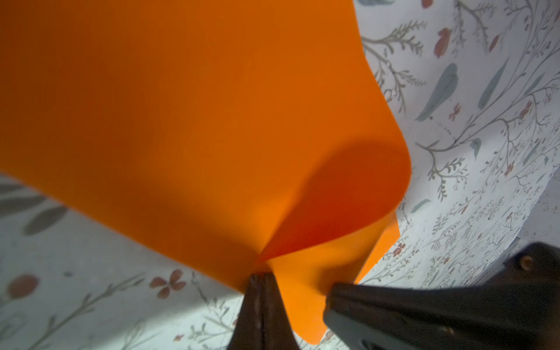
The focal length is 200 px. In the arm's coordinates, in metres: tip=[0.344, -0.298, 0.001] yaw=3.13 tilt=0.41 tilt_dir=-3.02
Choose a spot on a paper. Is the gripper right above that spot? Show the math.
Paper: at (212, 121)
Where the gripper would land: (258, 279)
Offset right in the image ≈ -0.016 m
Offset up in the image ≈ 0.074 m
Image right, in the arm's axes = (cos(yaw), sin(yaw)) = (cos(3.13), sin(3.13)) = (-1.000, 0.012)
Image up, in the arm's axes = (-sin(yaw), cos(yaw)) = (-0.012, -1.000)
Move = offset right * image right + offset up * image up = -0.016 * (-1.000, 0.012) + 0.074 * (-0.012, -1.000) = (0.015, -0.074) m
Target = tip + move = (0.344, -0.298) + (0.015, -0.074) = (0.359, -0.372) m
Distance to move = sqrt(0.015^2 + (-0.074)^2) = 0.076 m
Lined up (within 0.02 m)? 0.076 >= 0.02, so no
